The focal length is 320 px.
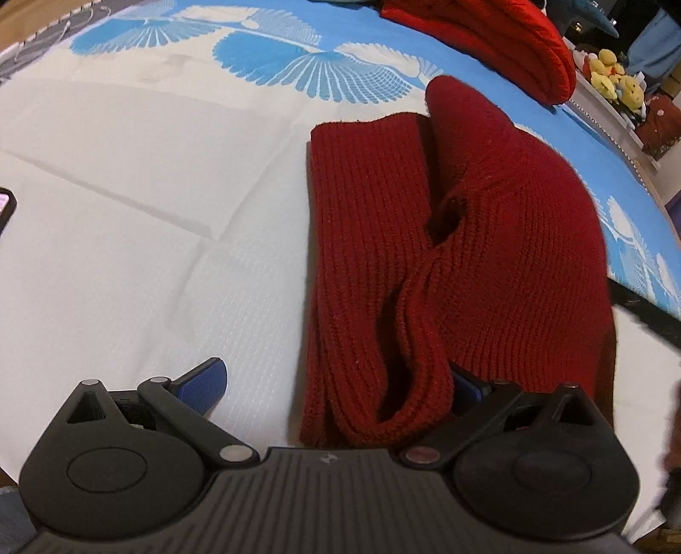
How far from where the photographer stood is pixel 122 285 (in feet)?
0.53

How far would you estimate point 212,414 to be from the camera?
0.15m

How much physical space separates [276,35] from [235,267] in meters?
0.41

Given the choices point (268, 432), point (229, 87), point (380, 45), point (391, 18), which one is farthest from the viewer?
point (391, 18)

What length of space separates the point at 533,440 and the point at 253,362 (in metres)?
0.14

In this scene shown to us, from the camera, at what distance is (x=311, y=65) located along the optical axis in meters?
0.33

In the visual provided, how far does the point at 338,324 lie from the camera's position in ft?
0.50

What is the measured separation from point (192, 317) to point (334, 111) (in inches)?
9.78

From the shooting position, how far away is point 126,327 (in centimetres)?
15.2

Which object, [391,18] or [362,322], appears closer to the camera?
[362,322]

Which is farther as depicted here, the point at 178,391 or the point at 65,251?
the point at 65,251

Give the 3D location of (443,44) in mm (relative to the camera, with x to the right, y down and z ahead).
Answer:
(275, -598, 583)

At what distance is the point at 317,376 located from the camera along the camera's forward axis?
145 mm

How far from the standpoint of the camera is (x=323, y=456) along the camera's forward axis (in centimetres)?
6.1

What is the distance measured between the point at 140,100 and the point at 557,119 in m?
0.95

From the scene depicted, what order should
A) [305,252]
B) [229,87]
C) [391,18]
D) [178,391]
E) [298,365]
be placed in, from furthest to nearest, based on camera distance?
1. [391,18]
2. [229,87]
3. [305,252]
4. [298,365]
5. [178,391]

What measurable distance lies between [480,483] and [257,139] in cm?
27.1

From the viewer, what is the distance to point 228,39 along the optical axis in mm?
326

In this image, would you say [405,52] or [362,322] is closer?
[362,322]

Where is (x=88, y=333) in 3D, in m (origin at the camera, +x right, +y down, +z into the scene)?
(-0.143, 0.028, 0.142)

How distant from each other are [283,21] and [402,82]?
246 mm

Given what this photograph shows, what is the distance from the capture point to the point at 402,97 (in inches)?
13.81

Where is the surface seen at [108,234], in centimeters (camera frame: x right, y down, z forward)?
(-15.1, -3.4, 17.1)
